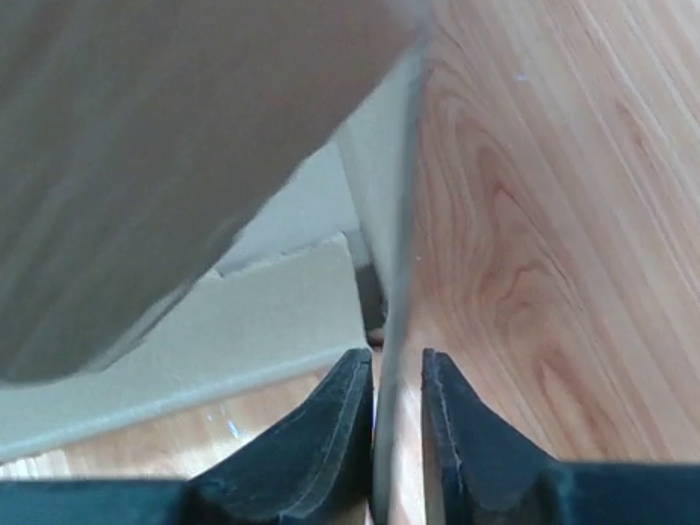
Determine whether the spot at pixel (617,46) is positioned at a distance of less than 40 cm from the camera.
a: Yes
b: No
Answer: a
Work out how far the spot at pixel (557,201) is from the camera's viewpoint.
a: 15.5 cm
b: 8.1 cm
c: 29.7 cm
Answer: c
Is the spot at pixel (669,434) nearer the camera than the spot at pixel (513,136) is?
a: No
b: Yes
Answer: b
How far off is the spot at pixel (458,62) from whoever took this picture?
a: 22.7 cm
b: 32.1 cm
Answer: b
